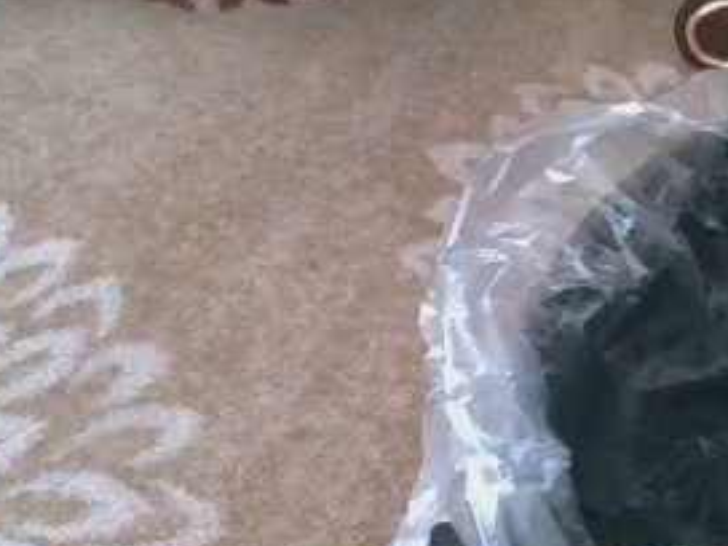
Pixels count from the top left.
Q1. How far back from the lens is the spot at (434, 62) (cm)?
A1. 73.9 cm

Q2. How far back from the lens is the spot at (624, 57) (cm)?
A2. 75.7 cm

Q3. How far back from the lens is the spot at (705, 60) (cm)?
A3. 75.9 cm

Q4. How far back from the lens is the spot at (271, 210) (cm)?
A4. 61.8 cm

